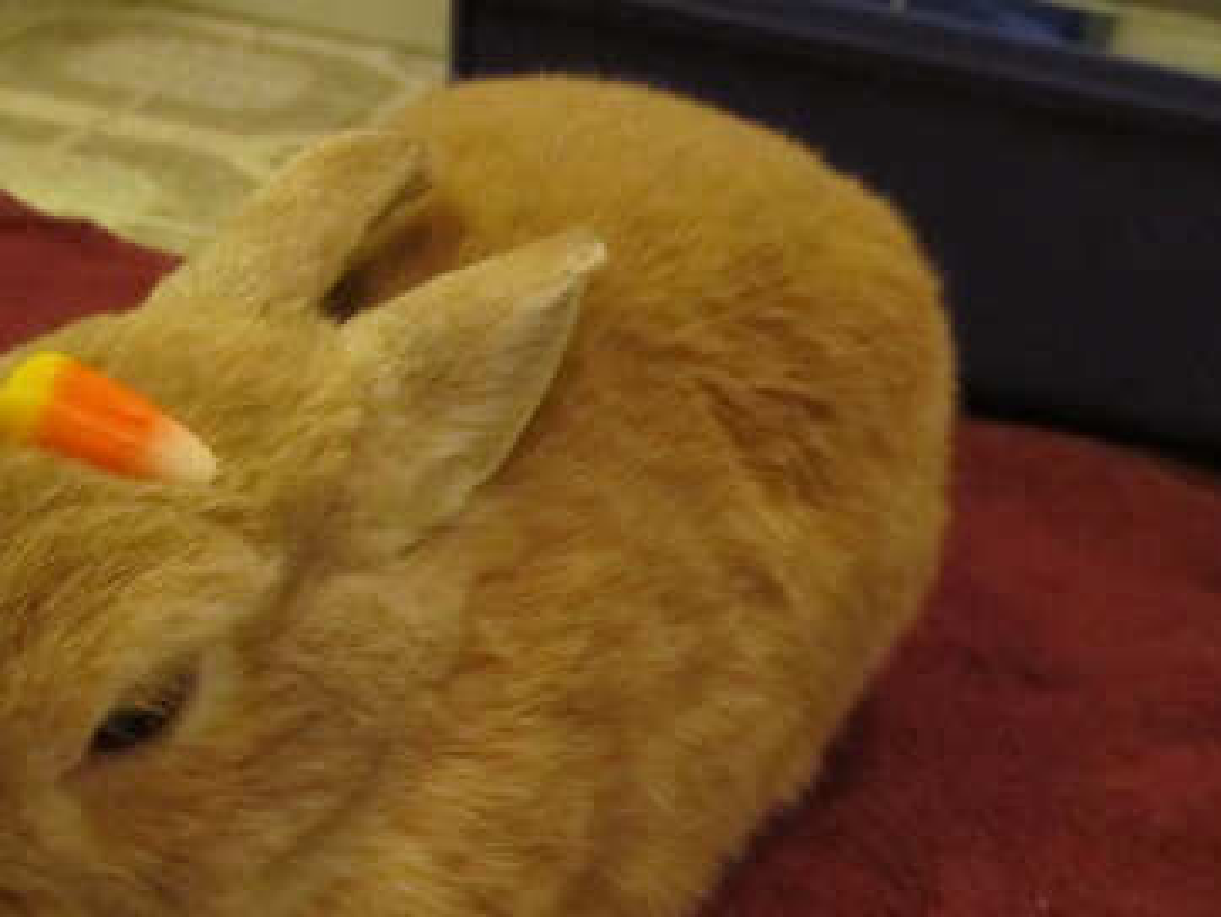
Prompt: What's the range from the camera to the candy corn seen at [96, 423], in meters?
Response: 0.226

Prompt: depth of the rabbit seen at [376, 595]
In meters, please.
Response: 0.245

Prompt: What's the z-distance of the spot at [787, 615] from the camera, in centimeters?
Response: 28.5

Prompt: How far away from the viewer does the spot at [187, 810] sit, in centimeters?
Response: 23.2

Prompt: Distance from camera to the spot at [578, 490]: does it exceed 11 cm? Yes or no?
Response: Yes.

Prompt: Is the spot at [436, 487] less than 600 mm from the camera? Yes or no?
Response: Yes.

